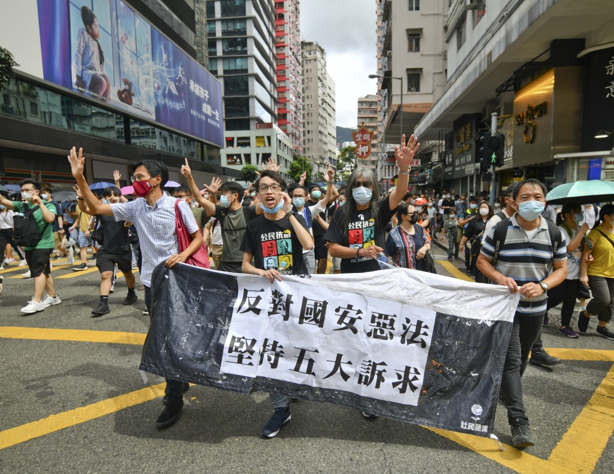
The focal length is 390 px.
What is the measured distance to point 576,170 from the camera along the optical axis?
11352 millimetres

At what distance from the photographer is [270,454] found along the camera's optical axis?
2.58m

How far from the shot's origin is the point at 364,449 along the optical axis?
2.62m

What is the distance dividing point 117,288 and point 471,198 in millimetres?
8358

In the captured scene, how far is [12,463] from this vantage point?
2.54m

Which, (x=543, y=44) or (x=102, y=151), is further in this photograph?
(x=102, y=151)

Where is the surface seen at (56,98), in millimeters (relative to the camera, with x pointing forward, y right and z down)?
(19422, -12399, -6846)

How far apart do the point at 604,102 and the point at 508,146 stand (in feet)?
16.5

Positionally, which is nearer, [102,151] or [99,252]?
[99,252]

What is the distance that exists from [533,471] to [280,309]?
1.90 meters

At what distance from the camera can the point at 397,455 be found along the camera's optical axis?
8.38 ft

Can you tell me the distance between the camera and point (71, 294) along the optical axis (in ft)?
23.6

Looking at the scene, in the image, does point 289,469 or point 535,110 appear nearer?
point 289,469

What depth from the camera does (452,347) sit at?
270 cm

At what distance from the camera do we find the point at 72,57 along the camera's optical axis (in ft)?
63.6

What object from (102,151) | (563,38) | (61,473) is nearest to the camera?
(61,473)

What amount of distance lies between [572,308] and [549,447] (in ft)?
9.51

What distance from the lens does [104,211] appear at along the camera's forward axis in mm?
3275

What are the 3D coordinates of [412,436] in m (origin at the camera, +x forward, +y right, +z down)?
(2.77, 0.75, 1.41)

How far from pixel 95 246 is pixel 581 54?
48.2 ft

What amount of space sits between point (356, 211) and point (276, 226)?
31.6 inches

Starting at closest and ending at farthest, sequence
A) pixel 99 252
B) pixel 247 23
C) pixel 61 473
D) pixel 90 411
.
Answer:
pixel 61 473 < pixel 90 411 < pixel 99 252 < pixel 247 23

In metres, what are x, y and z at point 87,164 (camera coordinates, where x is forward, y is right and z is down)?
(22.42, -12.53, -4.17)
